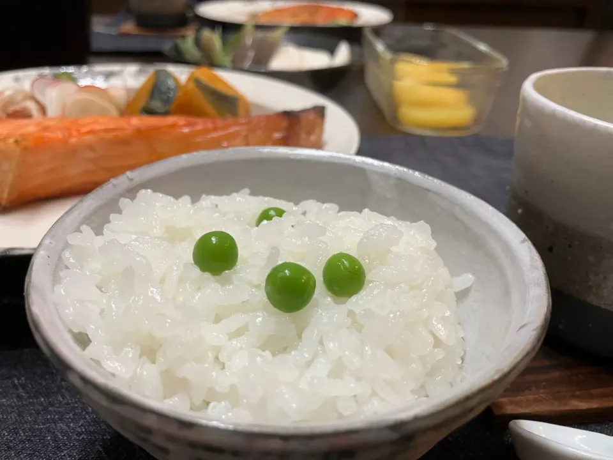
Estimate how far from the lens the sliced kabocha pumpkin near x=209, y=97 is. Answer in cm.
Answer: Somewhere near 50.6cm.
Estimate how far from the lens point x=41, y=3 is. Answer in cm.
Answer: Somewhere near 51.6cm.
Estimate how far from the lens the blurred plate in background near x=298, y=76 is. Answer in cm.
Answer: Somewhere near 59.2cm.
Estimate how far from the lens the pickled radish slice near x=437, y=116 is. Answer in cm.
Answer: Somewhere near 56.7cm.
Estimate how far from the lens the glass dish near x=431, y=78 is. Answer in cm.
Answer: Somewhere near 56.3cm.
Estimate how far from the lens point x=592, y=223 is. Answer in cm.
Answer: Somewhere near 36.8cm.
